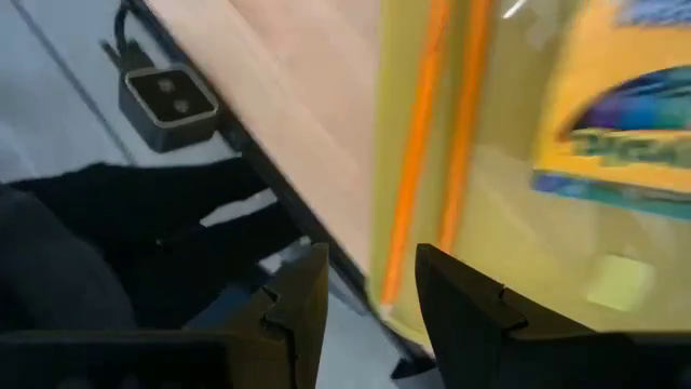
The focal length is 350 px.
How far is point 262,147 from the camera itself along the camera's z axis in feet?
0.766

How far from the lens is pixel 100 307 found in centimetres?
54.0

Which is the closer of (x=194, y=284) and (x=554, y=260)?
(x=554, y=260)

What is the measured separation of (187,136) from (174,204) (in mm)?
606

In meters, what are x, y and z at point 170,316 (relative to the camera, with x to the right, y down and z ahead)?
(-0.328, 0.224, 0.662)

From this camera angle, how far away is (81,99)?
7.028 feet

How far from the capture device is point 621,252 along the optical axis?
5.45 inches

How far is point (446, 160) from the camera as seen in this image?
16.3 centimetres

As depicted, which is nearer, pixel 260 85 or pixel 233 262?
pixel 260 85

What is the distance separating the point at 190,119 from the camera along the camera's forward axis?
219 millimetres

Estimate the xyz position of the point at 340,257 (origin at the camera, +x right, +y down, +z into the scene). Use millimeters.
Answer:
(-2, 39, 227)

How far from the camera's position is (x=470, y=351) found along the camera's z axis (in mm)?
72

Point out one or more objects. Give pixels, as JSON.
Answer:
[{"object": "orange pencil", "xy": [410, 162]}]

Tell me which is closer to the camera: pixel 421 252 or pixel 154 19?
pixel 421 252

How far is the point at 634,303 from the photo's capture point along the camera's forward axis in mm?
142

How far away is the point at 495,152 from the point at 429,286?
84 millimetres

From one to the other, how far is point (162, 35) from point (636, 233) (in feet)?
0.975

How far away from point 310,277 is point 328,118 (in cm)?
13.2
